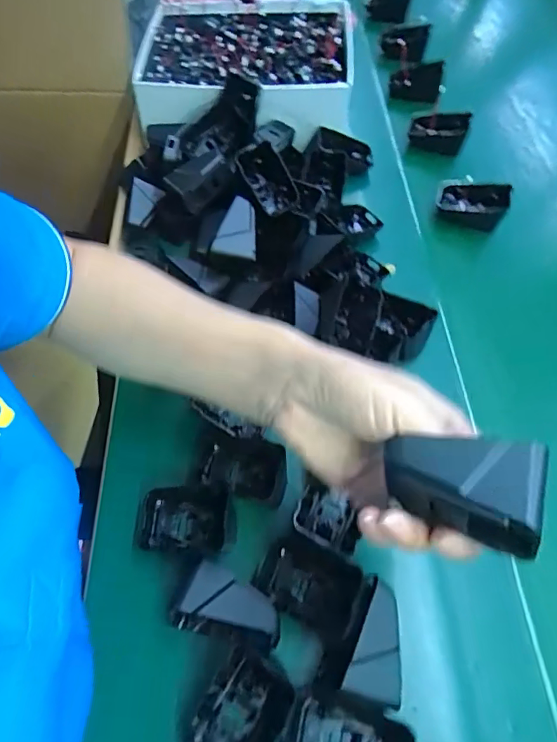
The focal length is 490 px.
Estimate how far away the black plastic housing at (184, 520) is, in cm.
35.7
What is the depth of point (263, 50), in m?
0.561
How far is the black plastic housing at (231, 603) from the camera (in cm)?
31.6
